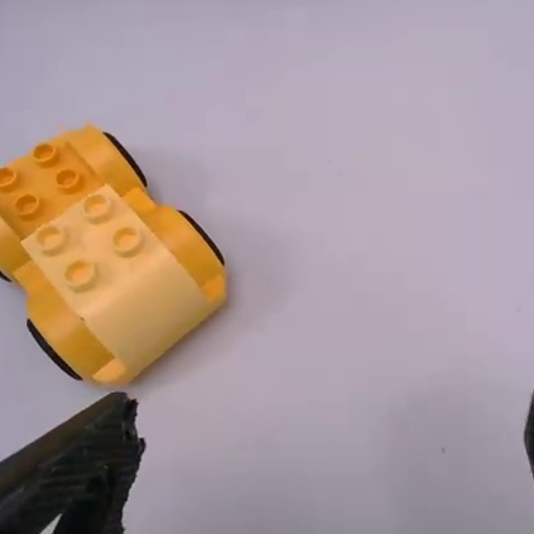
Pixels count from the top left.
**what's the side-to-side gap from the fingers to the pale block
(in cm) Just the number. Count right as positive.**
-6.4

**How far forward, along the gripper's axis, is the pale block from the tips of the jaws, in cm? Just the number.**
5.9

